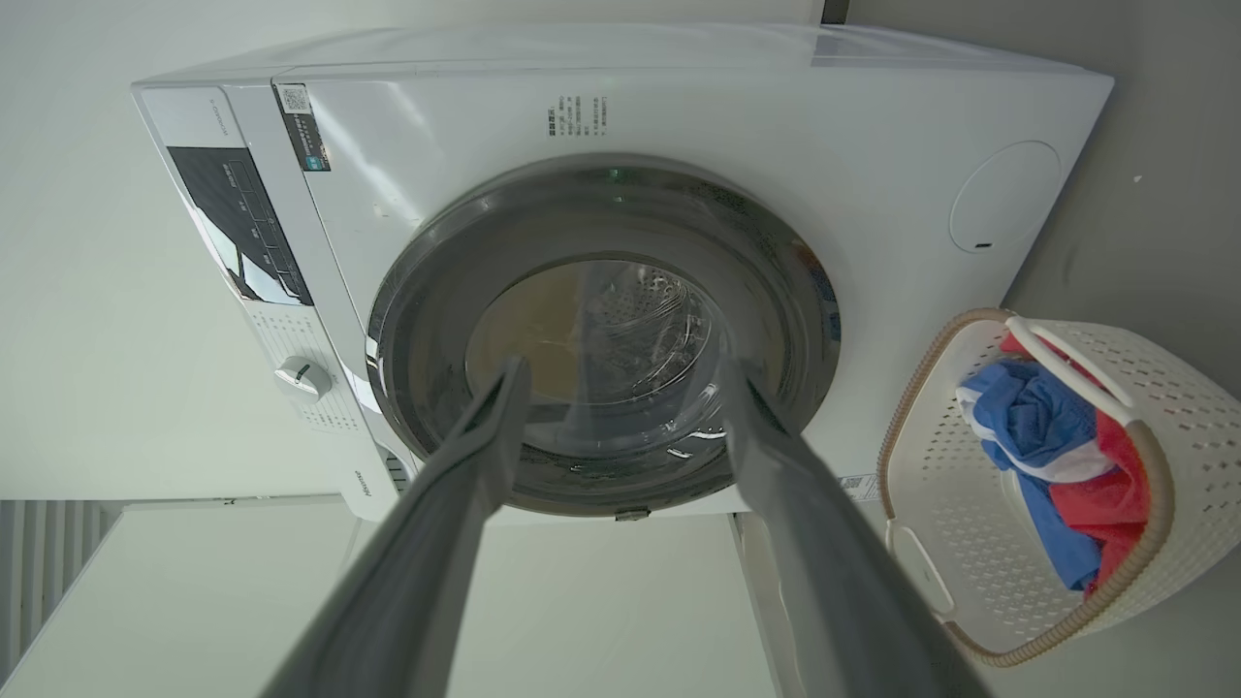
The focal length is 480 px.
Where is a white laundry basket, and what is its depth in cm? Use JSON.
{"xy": [1010, 612], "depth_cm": 45.6}
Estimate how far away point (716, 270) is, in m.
0.442
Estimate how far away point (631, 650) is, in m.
1.214
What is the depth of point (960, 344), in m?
0.467
